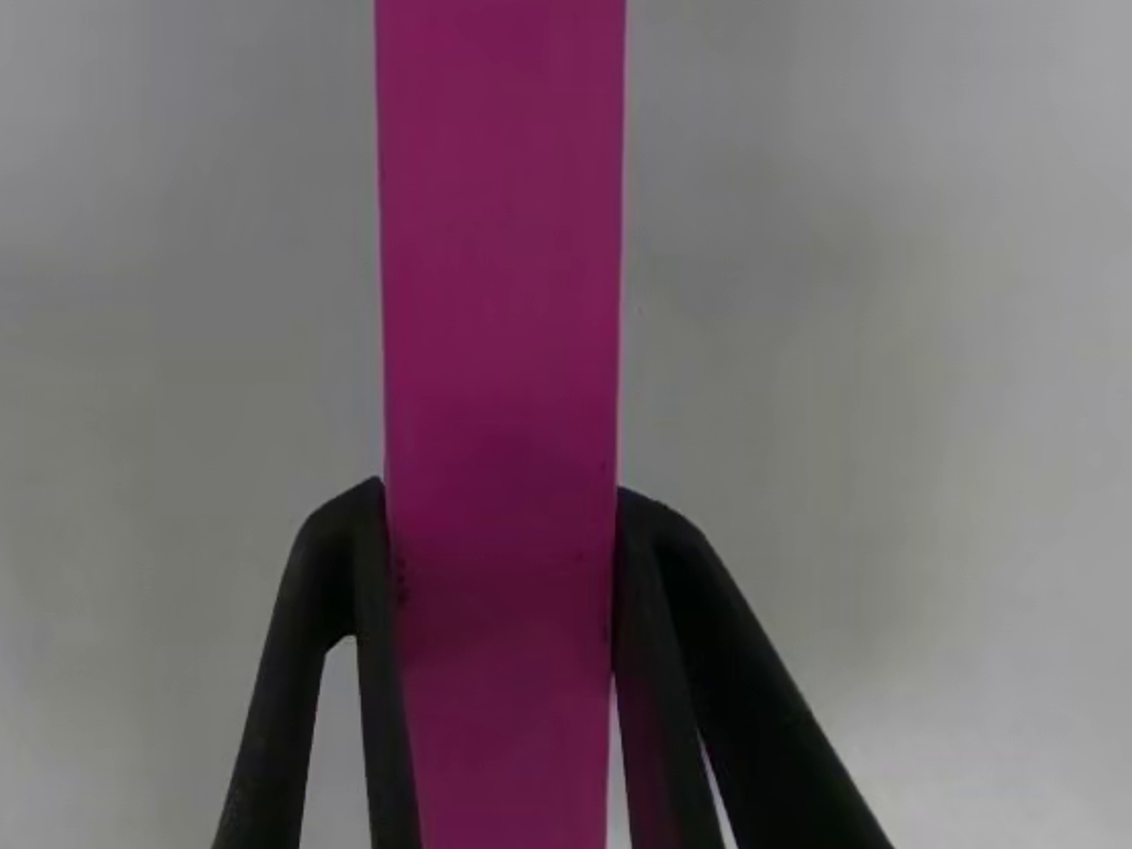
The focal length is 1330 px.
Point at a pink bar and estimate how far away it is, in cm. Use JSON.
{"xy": [503, 228], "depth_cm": 10.6}
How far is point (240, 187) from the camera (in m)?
0.139
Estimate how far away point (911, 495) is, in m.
0.148
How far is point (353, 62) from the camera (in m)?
0.136
